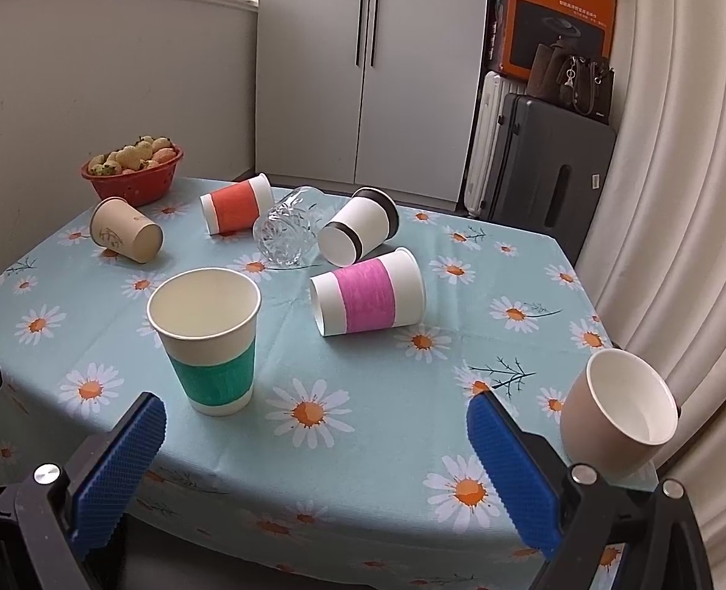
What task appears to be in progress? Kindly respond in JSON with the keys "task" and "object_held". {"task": "apparently preparing to pick up or arrange cups on a table", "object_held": null}
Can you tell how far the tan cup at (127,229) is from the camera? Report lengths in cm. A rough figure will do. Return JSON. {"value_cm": 37}
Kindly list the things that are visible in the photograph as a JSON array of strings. ["cup with green band", "cup with pink band", "cup with orange band", "white cup with black bands", "brown cup lying on its side", "upright beige cup", "clear glass-like vessel", "red container of round produce", "daisy-patterned tablecloth", "pale two-door cabinet", "suitcases", "handbag", "orange and black box", "cream curtains", "gripper fingers with blue pads"]
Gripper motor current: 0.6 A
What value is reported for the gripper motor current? It is 0.6 A.
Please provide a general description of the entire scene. A table covered with a light blue, daisy-patterned cloth holds several cups, some upright and some lying on their sides, along with a clear glass-like vessel and a red container of round produce. Two gripper fingers with blue pads extend into the foreground. Behind the table are a pale two-door cabinet, suitcases, a handbag, an orange and black box, and cream curtains.
